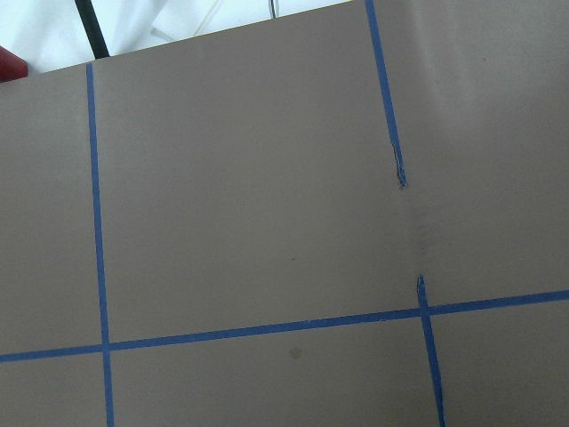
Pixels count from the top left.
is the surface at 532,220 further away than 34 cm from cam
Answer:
Yes
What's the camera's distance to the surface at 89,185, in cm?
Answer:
Roughly 57.0 cm
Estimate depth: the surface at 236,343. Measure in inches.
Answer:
Roughly 20.0 in
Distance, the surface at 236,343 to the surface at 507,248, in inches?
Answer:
Roughly 13.2 in
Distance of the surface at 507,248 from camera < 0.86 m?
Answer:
Yes
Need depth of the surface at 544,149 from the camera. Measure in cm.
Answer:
Roughly 47.2 cm
